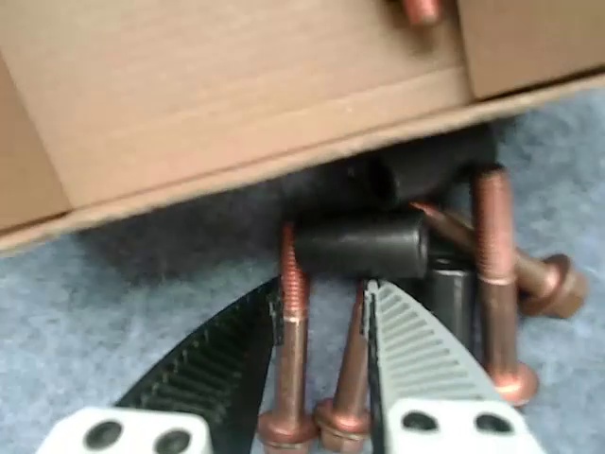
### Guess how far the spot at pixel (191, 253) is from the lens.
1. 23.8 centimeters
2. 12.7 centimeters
2

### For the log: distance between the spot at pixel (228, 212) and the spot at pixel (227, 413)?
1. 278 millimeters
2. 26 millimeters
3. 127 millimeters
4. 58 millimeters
4

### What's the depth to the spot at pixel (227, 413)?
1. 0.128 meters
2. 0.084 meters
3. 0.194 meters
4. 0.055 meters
2

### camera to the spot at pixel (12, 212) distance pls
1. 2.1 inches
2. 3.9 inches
2

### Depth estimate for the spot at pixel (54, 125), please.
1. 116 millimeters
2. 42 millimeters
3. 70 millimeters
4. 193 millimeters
1

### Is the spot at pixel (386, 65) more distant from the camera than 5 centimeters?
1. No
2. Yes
2

